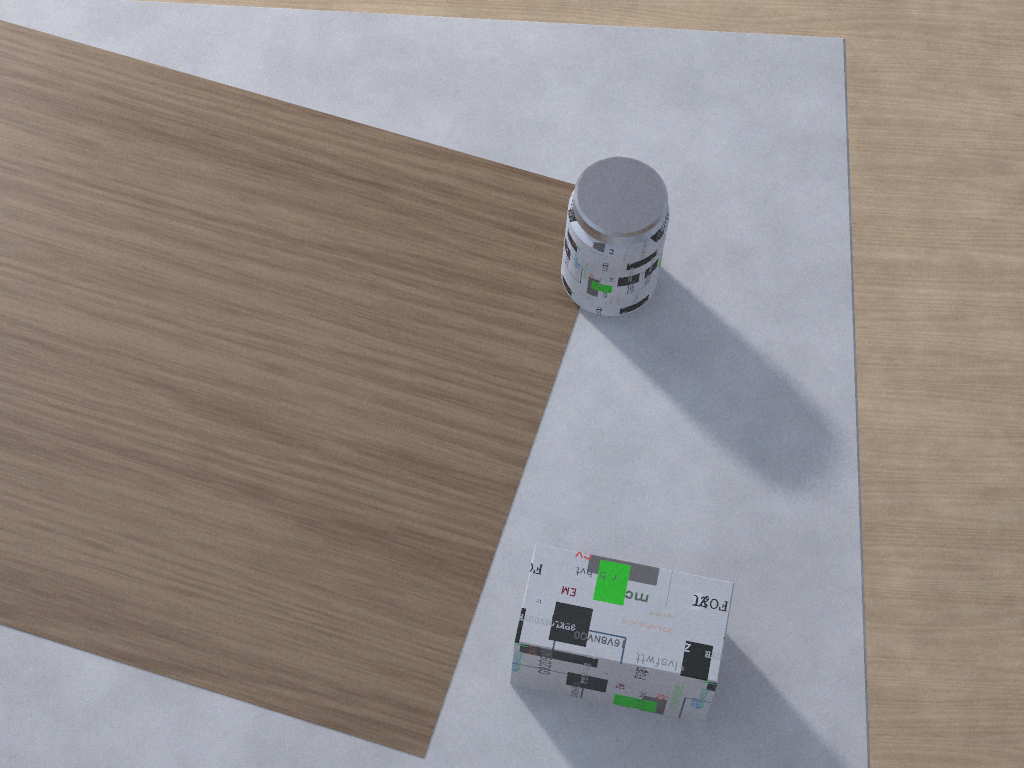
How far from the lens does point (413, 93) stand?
164.1 cm

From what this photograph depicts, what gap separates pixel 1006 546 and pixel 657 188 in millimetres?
897

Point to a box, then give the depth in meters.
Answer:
[621,633], 1.383 meters

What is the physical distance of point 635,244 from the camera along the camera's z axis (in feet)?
4.872

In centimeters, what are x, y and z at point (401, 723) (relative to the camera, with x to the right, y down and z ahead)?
(-6.8, 20.8, 142.8)

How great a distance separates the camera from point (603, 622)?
1.385 metres

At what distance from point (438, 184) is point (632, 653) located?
39.4 cm

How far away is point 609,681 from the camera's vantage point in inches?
55.30

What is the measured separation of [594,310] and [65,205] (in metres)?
0.368

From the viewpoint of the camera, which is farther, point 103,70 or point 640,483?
point 103,70

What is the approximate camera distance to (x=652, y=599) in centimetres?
139.3

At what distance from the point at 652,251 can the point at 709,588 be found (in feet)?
0.763

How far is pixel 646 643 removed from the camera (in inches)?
54.34

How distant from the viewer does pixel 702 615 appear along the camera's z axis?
1390 millimetres

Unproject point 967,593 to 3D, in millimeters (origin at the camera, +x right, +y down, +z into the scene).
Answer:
(434, 200, 2222)

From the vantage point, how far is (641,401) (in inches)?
60.49

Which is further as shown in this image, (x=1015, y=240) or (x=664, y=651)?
(x=1015, y=240)

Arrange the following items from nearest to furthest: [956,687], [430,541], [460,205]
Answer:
[430,541] < [460,205] < [956,687]
